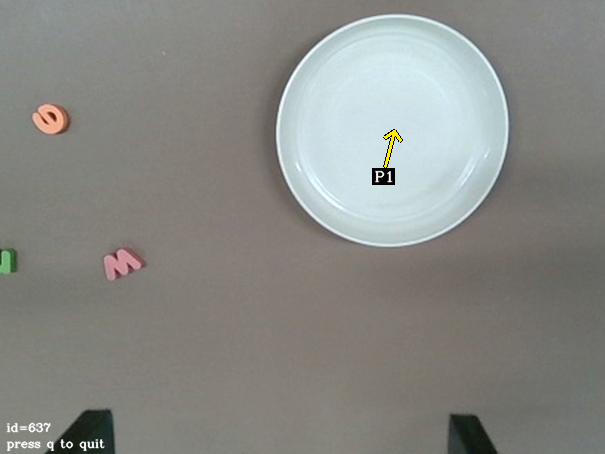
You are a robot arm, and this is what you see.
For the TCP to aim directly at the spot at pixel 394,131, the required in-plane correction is 7.6 centimetres to the right and 9.8 centimetres up.
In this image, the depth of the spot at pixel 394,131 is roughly 50.3 centimetres.
